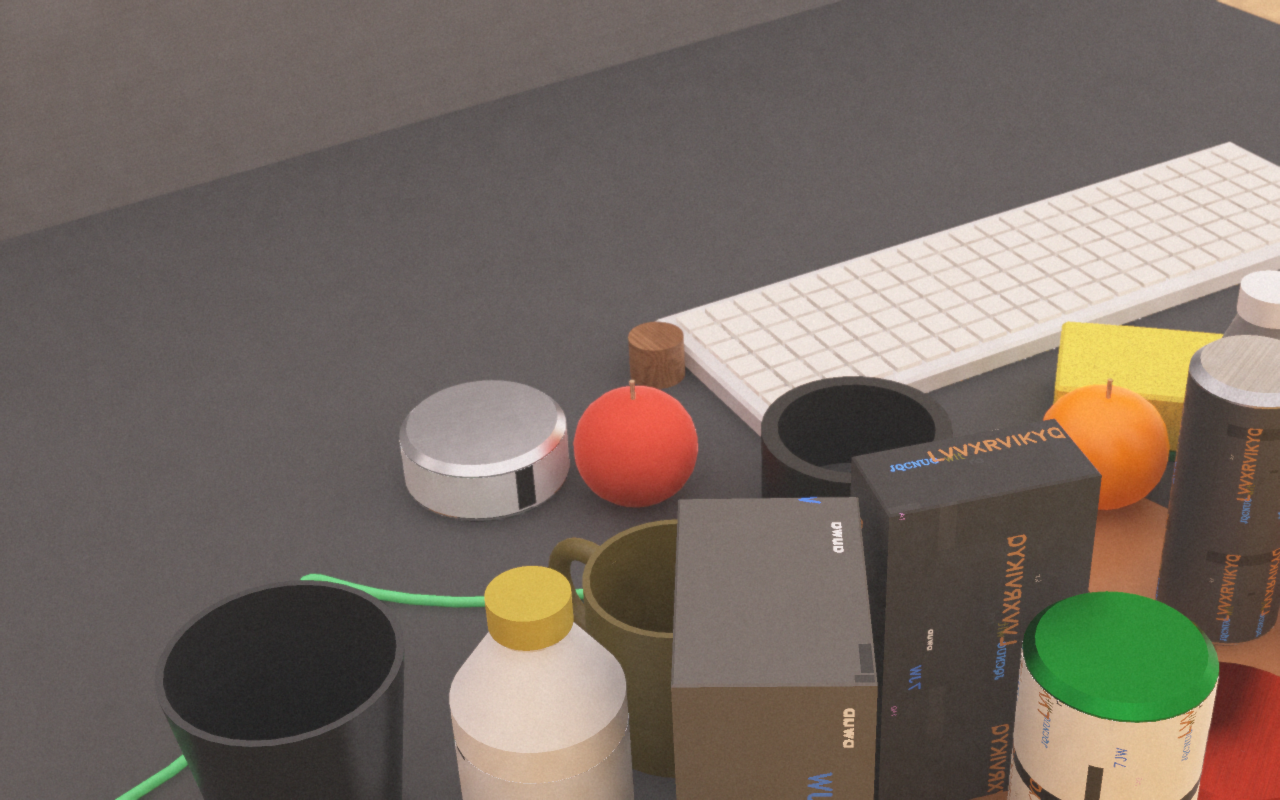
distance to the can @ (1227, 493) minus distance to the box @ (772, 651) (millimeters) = 169
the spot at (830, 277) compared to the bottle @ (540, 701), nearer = bottle @ (540, 701)
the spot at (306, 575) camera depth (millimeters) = 864
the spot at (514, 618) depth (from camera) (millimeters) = 604
